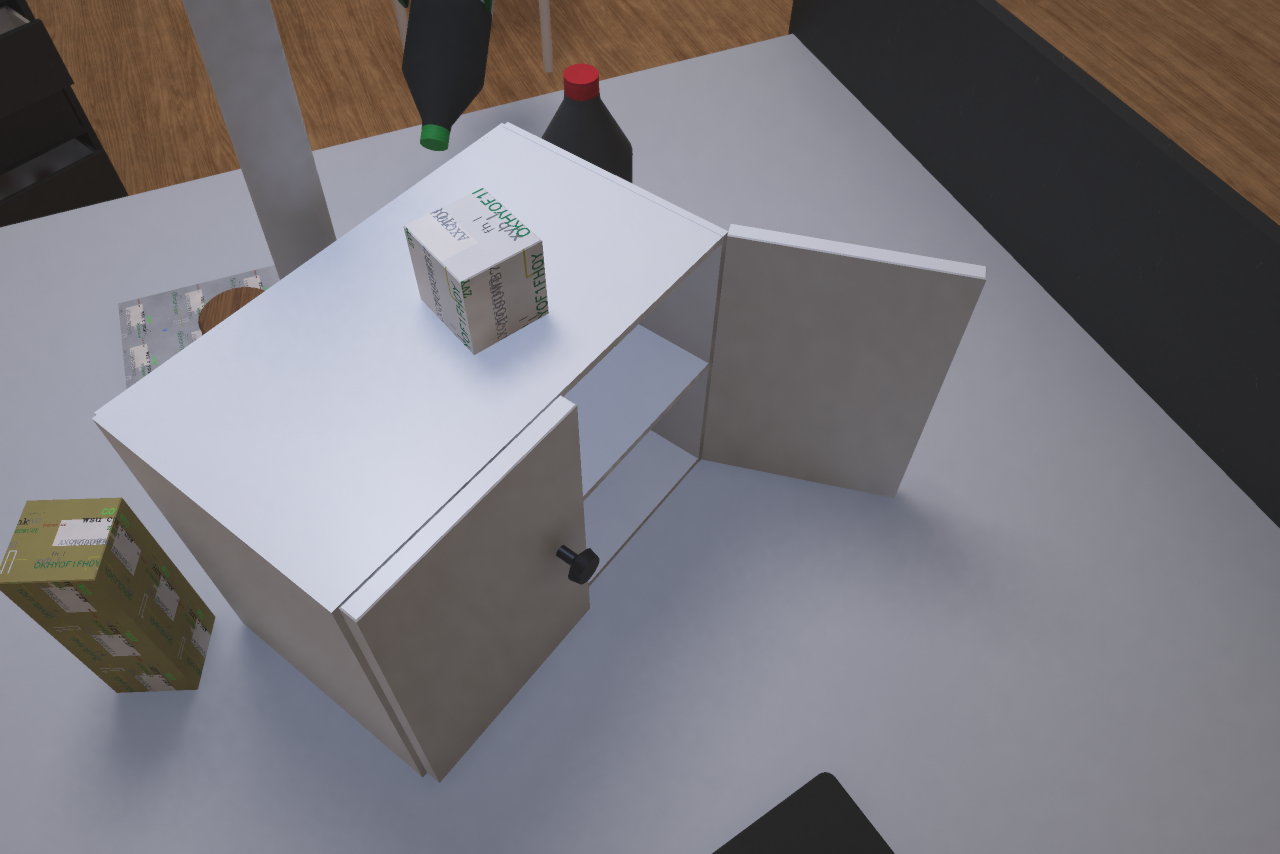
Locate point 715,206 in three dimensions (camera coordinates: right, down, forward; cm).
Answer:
(9.3, -27.2, 116.6)

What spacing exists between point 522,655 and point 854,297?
15.04 inches

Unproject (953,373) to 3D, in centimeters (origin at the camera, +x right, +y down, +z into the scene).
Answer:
(33.5, -5.7, 100.9)

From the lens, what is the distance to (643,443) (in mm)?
939

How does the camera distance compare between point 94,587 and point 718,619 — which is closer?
point 94,587

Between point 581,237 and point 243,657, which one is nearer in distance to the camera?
point 581,237

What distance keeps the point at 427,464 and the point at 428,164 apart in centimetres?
74.2

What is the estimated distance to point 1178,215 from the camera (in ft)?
2.917

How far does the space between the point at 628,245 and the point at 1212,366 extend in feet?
1.981

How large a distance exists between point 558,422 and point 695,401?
0.290 meters

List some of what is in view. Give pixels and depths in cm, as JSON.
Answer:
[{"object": "bottle", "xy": [445, 62], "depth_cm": 98.5}]

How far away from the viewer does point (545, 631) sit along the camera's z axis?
769 millimetres

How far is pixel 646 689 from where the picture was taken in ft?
2.605

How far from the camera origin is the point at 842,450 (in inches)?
34.25

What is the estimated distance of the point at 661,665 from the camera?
0.807m

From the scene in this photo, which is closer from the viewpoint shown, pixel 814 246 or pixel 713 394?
pixel 814 246

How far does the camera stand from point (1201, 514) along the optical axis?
906 millimetres

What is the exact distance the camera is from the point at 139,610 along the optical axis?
693 millimetres
